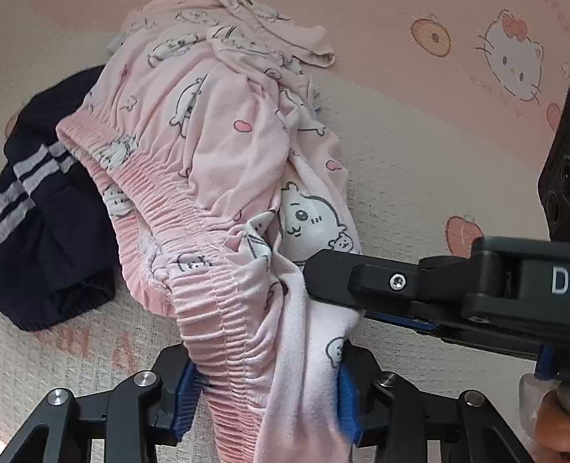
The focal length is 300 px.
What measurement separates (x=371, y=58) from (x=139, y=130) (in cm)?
25.0

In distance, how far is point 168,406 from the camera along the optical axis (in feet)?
0.217

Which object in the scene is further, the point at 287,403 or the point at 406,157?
the point at 406,157

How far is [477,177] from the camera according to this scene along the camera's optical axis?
0.865ft

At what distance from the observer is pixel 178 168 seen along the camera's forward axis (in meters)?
0.129

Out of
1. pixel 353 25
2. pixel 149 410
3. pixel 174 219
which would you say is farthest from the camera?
pixel 353 25

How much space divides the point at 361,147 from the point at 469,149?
14.2 cm

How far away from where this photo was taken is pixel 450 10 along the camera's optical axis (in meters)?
0.286

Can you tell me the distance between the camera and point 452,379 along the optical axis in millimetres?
195

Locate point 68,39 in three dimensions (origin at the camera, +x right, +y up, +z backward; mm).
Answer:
(-230, 212, -214)

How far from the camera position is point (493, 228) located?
0.248 m

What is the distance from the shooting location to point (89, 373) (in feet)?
0.457

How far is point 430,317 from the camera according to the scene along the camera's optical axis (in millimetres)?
80

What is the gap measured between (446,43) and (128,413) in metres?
0.441

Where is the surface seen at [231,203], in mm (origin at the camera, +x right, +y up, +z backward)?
(-20, 11, -115)

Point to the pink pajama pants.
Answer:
[219, 181]

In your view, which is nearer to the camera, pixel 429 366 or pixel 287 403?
pixel 287 403

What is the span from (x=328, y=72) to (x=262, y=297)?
0.241 metres
